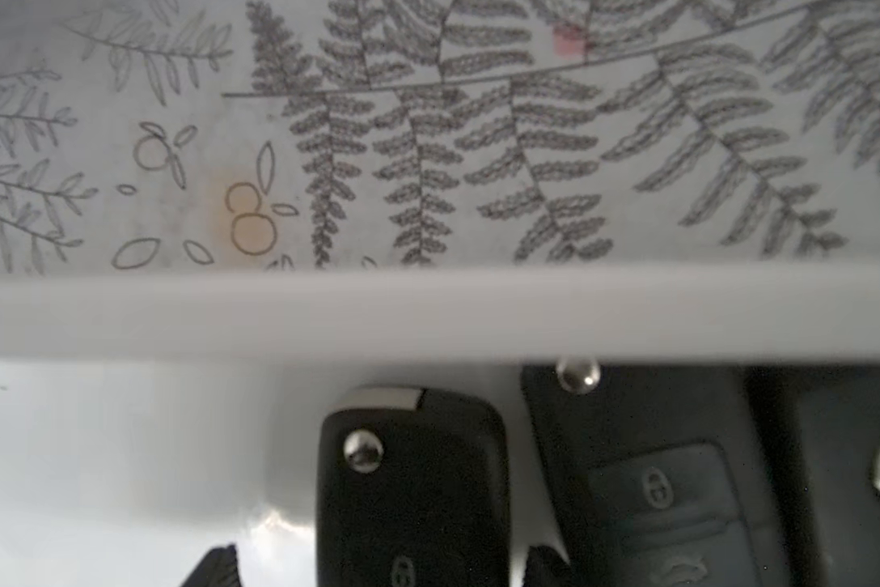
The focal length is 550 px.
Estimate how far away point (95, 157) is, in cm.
10.8
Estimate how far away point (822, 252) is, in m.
0.096
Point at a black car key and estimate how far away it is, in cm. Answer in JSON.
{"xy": [412, 454], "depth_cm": 9.0}
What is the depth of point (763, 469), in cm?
8.4
